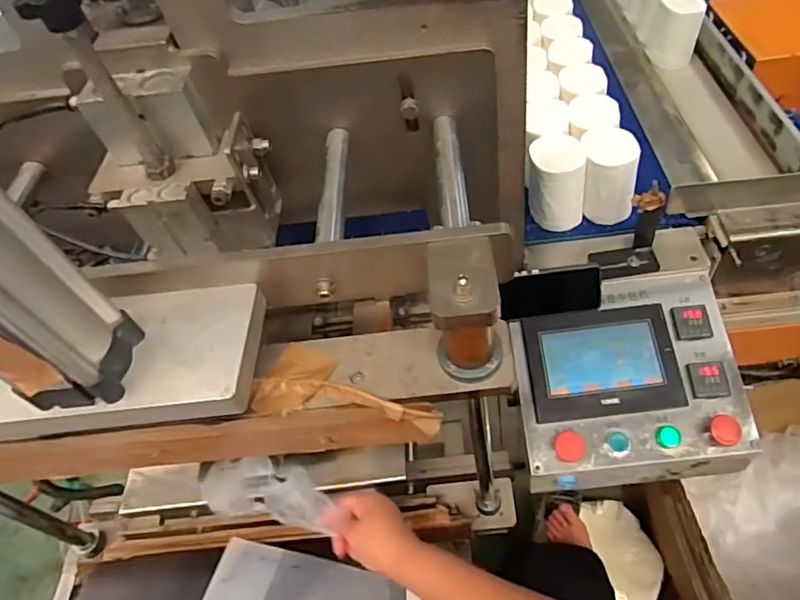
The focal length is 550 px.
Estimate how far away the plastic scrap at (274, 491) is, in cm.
66.3
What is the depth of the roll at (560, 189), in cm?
87.1
